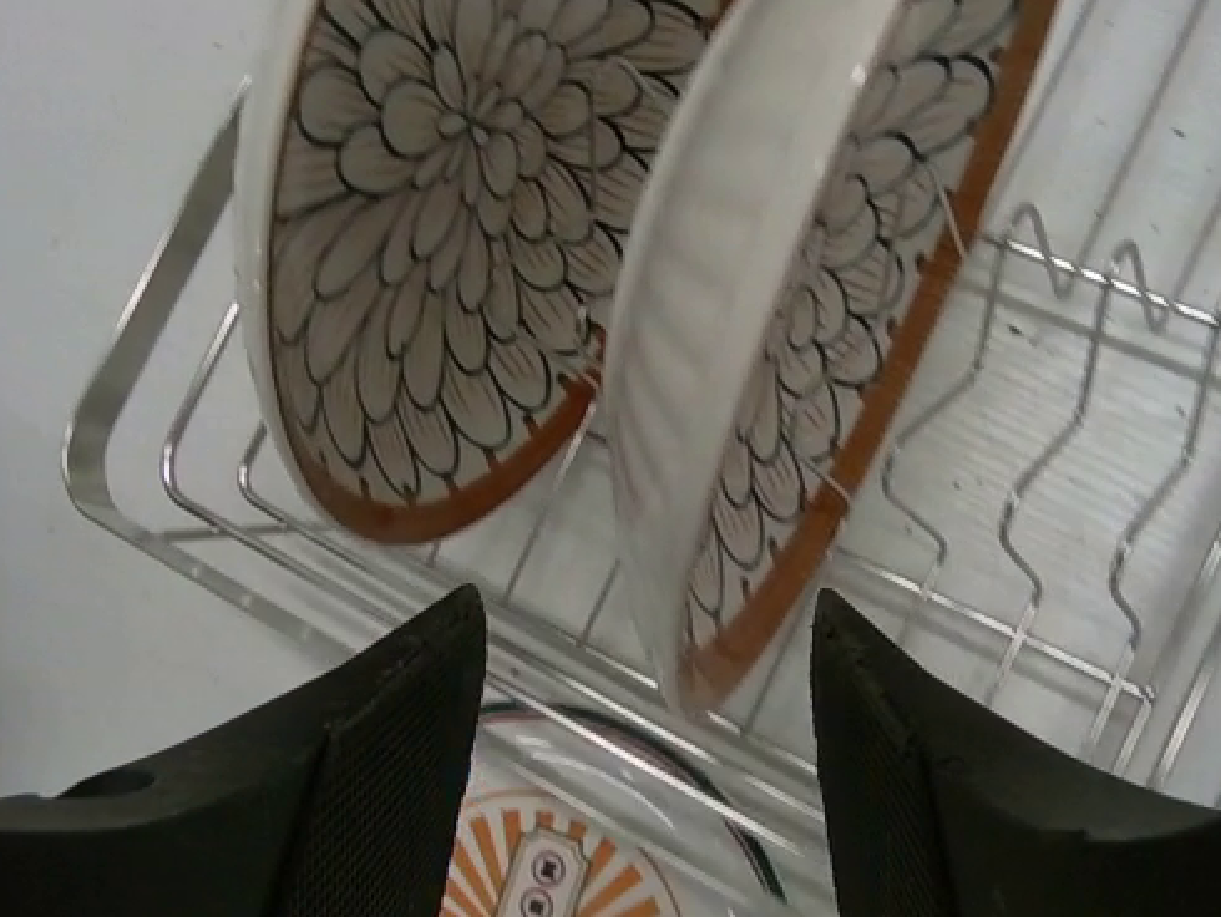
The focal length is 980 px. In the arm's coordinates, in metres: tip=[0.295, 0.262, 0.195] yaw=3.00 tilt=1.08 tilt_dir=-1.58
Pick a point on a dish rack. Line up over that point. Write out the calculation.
Dish rack: pixel (1102, 469)
Spot straight below the gripper: (655, 614)
Error right in the image ≈ 0.100 m
Error up in the image ≈ 0.057 m
Image right, in the arm's axes = (cos(yaw), sin(yaw)) = (cos(3.00), sin(3.00)) = (-0.990, 0.141)
Image up, in the arm's axes = (-sin(yaw), cos(yaw)) = (-0.141, -0.990)
Move = error right × image right + error up × image up = 0.100 × (-0.990, 0.141) + 0.057 × (-0.141, -0.990) = (-0.107, -0.042) m
New position = tip + move = (0.295, 0.262) + (-0.107, -0.042) = (0.188, 0.220) m
Length of the move = √((-0.107)² + (-0.042)²) = 0.115 m
Lined up to begin with (within 0.02 m)? 0.115 ≥ 0.02, so no
